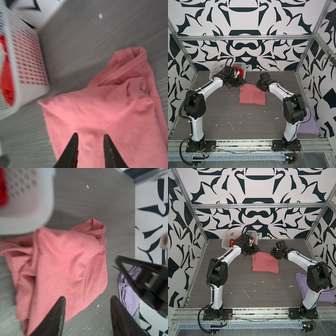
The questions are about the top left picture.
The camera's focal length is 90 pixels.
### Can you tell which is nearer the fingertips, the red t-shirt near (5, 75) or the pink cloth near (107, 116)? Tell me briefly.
The pink cloth is closer.

